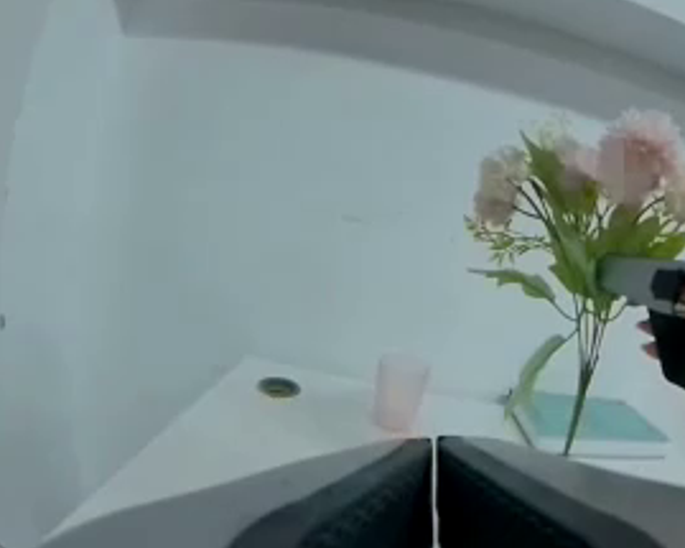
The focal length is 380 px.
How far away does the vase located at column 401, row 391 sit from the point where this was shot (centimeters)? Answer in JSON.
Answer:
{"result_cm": 54.2}
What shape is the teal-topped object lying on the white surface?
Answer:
Flat and rectangular
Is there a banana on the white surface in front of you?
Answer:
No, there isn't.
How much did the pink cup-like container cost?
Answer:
I can't tell from the photo.
